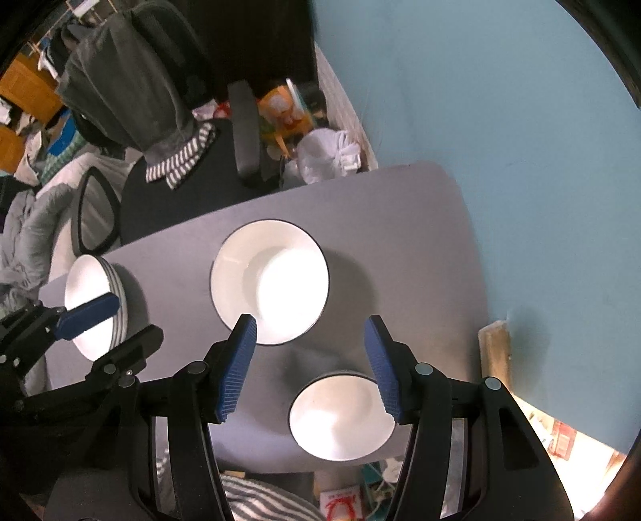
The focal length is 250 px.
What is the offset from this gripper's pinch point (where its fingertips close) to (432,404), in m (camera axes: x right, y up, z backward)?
(0.036, -0.007, 0.071)

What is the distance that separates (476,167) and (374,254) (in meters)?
0.152

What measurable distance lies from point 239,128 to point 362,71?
28.3 centimetres

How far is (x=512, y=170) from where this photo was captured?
6.02 inches

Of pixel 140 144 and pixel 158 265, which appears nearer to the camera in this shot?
pixel 158 265

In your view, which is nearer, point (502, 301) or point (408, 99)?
point (502, 301)

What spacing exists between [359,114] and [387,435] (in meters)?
0.645

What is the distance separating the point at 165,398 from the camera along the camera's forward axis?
0.066 metres

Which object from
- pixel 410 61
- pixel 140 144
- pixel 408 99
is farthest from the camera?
pixel 140 144

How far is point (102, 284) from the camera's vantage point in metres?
0.274

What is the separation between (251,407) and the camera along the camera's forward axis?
0.254 m

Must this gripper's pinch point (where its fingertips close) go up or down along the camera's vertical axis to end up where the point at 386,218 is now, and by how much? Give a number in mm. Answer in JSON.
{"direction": "up", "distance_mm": 82}

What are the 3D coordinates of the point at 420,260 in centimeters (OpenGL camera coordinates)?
(12.4, -0.2, -25.5)

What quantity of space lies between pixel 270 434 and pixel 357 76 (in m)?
0.668

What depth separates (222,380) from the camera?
7.5 centimetres

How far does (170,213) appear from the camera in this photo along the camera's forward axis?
1.776 feet

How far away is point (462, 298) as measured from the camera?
243 millimetres

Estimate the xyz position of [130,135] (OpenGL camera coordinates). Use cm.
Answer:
(-48.1, 33.5, -48.2)

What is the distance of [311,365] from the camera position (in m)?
0.254

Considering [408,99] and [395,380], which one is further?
[408,99]

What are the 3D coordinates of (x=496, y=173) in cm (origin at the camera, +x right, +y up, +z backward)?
(18.2, 8.3, -17.7)

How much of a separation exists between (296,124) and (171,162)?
390mm

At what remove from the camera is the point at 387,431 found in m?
0.188

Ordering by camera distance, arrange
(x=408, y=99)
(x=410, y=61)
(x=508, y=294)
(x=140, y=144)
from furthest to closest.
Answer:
(x=140, y=144) > (x=408, y=99) > (x=410, y=61) > (x=508, y=294)

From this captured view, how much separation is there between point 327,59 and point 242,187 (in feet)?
1.683

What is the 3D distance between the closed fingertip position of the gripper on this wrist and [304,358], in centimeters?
14.5

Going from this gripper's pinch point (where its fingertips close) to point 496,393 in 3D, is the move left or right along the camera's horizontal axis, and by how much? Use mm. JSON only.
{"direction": "right", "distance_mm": 64}
